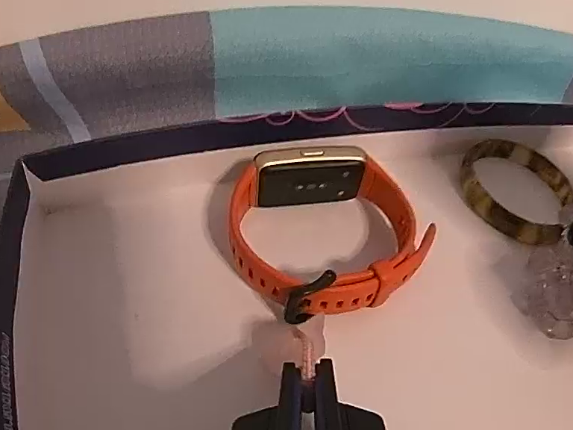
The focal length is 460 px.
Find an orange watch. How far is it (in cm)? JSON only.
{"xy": [306, 175], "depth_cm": 16.7}
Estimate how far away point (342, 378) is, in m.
0.140
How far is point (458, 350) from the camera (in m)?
0.150
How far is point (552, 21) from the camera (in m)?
0.256
